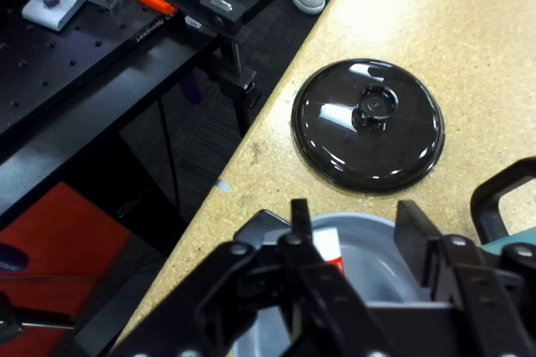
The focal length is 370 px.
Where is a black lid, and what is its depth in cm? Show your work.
Position in the image: (368, 131)
Endpoints: (291, 126), (444, 126)
Size in pixels = 444 - 291 = 153 px
Real size ~ 12.2 cm
Distance from the camera = focal length * real size / size in pixels = 370 * 12.2 / 153 = 29.5 cm
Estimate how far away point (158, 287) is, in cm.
24.6
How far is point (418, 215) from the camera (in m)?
0.146
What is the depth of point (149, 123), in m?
1.114
